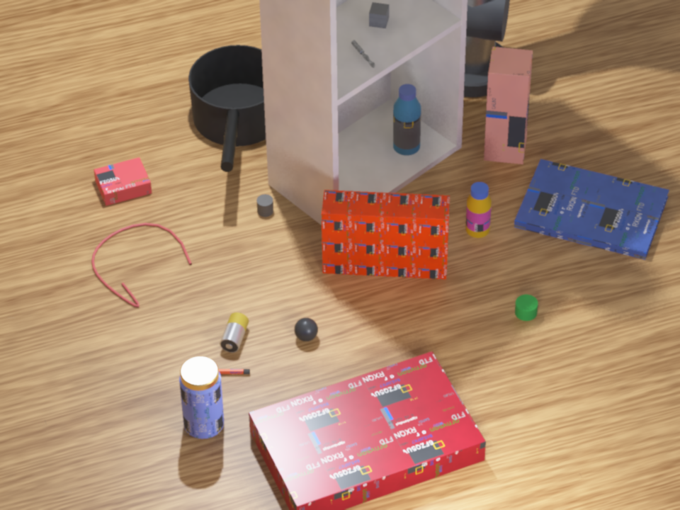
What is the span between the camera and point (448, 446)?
3506mm

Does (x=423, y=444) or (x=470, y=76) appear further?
(x=470, y=76)

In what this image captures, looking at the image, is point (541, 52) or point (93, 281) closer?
point (93, 281)

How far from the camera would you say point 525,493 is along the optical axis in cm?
350.6

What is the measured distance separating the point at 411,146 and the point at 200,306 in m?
0.502

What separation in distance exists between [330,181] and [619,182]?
0.527 metres

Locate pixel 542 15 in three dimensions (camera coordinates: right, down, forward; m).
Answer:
(0.386, -0.454, 4.273)

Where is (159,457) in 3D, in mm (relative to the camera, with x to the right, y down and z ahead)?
(-287, 320, 3562)

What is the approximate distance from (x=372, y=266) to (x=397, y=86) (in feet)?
1.371

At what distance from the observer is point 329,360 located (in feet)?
12.121

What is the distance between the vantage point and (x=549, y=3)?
14.102ft

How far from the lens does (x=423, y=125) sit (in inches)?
159.59

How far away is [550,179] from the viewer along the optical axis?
155.55 inches

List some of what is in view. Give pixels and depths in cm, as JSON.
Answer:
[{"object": "block", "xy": [379, 15], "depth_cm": 376.8}, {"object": "bottle", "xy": [478, 211], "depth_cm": 383.2}]

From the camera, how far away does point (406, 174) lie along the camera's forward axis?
3969 millimetres

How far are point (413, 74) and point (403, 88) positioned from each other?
0.088 meters

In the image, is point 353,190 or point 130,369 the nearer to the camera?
point 130,369

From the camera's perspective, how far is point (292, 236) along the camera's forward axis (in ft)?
12.751
